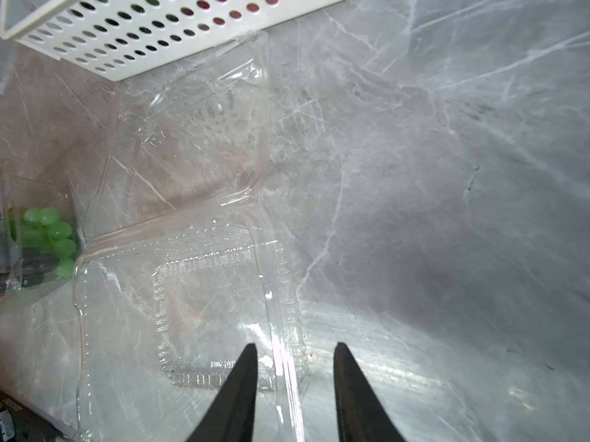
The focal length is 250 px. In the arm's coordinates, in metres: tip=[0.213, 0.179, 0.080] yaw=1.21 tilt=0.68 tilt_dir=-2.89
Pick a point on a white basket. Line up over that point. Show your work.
White basket: at (117, 37)
Spot straight below the gripper: (344, 307)
Offset right in the picture ~ -0.174 m
Offset up in the picture ~ 0.194 m
Picture right, in the arm's axes = (cos(yaw), sin(yaw)) = (cos(1.21), sin(1.21)) = (0.353, 0.936)
Picture up, in the arm's axes = (-sin(yaw), cos(yaw)) = (-0.936, 0.353)
Move = offset right * picture right + offset up * picture up = -0.174 * (0.353, 0.936) + 0.194 * (-0.936, 0.353) = (-0.243, -0.094) m
New position = tip + move = (0.213, 0.179) + (-0.243, -0.094) = (-0.030, 0.085) m
Distance to move = sqrt((-0.243)**2 + (-0.094)**2) = 0.261 m
Lined up already (within 0.02 m)? 0.261 >= 0.02, so no
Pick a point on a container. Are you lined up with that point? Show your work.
Container: at (14, 241)
Spot straight below the gripper: (344, 307)
Offset right in the picture ~ -0.299 m
Offset up in the picture ~ 0.036 m
Picture right, in the arm's axes = (cos(yaw), sin(yaw)) = (cos(1.21), sin(1.21)) = (0.353, 0.936)
Picture up, in the arm's axes = (-sin(yaw), cos(yaw)) = (-0.936, 0.353)
Move = offset right * picture right + offset up * picture up = -0.299 * (0.353, 0.936) + 0.036 * (-0.936, 0.353) = (-0.139, -0.267) m
New position = tip + move = (0.213, 0.179) + (-0.139, -0.267) = (0.074, -0.088) m
Distance to move = sqrt((-0.139)**2 + (-0.267)**2) = 0.301 m
Lined up (within 0.02 m)? 0.301 >= 0.02, so no
